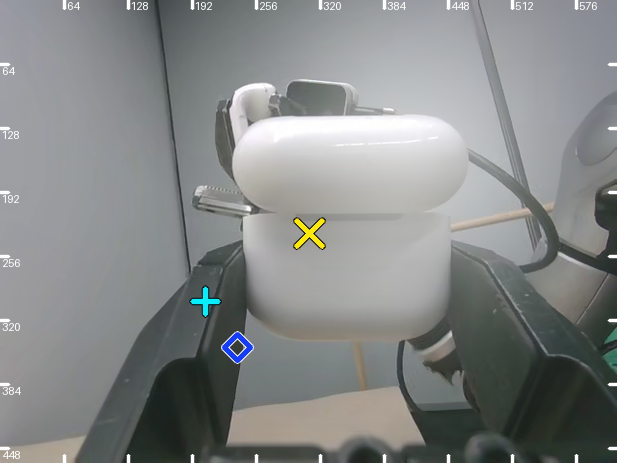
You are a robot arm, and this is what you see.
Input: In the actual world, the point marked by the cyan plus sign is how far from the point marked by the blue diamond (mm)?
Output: 19 millimetres.
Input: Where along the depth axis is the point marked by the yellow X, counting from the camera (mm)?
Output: 89 millimetres.
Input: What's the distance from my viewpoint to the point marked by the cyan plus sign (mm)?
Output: 71 millimetres.
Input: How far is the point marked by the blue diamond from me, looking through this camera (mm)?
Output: 85 millimetres.
